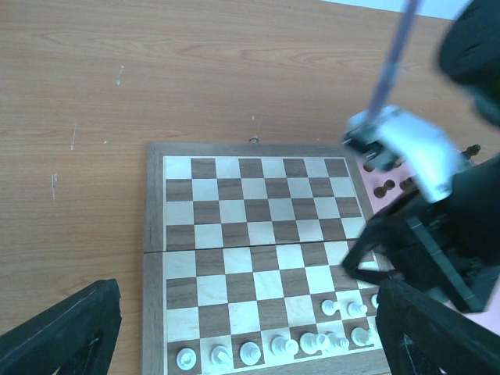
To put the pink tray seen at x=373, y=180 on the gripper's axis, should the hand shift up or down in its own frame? Down
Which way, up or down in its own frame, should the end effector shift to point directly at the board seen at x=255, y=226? Down
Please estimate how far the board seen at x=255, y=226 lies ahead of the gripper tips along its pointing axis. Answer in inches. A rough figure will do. 9 in
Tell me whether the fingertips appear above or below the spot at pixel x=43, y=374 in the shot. Above
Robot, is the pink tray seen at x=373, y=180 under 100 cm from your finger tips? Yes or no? Yes
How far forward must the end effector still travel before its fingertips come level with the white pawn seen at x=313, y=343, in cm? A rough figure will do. 13 cm
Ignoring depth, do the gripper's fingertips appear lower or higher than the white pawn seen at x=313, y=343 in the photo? Higher
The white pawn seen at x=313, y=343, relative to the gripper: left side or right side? Right
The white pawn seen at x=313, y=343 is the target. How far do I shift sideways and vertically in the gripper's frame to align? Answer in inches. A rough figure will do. 2 in to the right / 7 in down
